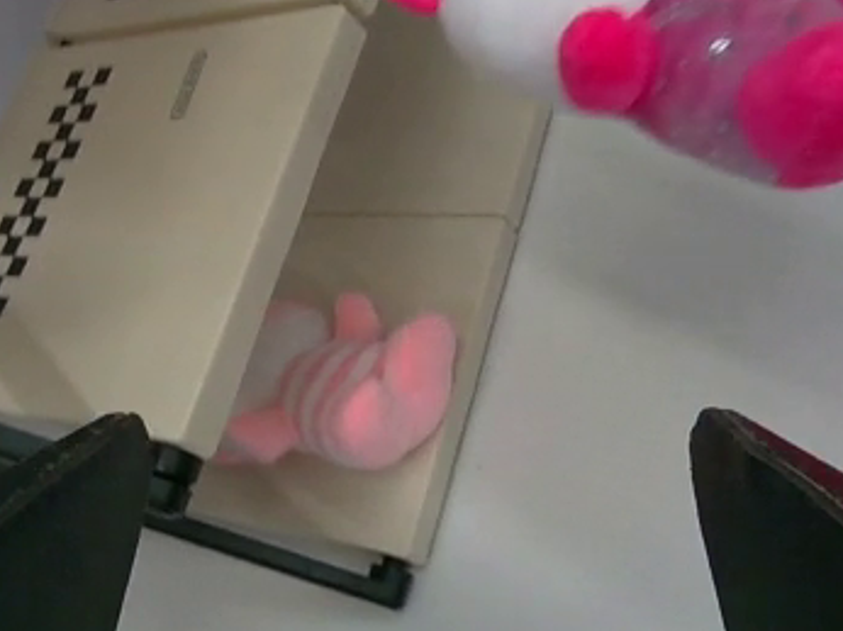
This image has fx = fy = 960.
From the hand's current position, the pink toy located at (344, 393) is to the left.
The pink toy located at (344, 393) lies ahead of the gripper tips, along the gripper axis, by 0.226 m.
